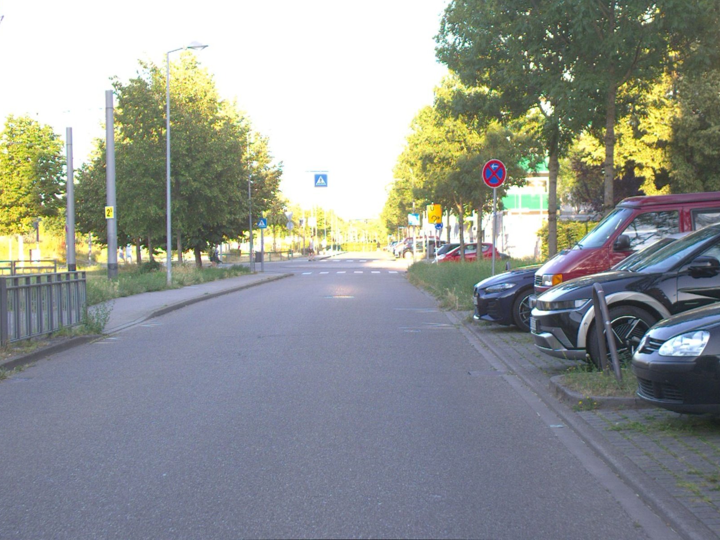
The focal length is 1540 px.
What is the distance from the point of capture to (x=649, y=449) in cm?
1081

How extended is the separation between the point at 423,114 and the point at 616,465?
61242mm

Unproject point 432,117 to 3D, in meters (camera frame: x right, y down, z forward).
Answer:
(2.83, -5.92, 60.36)

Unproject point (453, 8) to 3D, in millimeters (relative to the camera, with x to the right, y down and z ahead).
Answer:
(2056, -5735, 33988)

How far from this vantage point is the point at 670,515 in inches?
335

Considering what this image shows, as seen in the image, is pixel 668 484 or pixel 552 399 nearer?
pixel 668 484

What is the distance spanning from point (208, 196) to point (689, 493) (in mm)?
53459

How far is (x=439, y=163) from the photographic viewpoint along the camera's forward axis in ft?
233

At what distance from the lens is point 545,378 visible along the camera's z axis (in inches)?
636

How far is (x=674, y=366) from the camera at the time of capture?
1098 cm

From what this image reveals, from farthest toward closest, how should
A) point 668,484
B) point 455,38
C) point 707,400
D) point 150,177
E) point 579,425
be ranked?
point 150,177, point 455,38, point 579,425, point 707,400, point 668,484

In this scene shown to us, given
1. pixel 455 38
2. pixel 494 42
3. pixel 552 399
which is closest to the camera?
pixel 552 399

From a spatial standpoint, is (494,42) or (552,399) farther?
(494,42)

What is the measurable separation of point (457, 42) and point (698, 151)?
27.4m

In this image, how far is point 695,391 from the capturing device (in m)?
11.1

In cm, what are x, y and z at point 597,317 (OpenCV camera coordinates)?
(240, 47, 1556)

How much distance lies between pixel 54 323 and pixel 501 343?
6319mm

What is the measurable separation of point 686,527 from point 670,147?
183 feet

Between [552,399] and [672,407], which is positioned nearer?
[672,407]

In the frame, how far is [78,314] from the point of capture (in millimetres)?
23603

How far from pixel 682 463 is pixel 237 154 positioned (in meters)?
50.9

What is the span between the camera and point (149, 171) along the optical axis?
2402 inches

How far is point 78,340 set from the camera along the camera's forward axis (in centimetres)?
2205
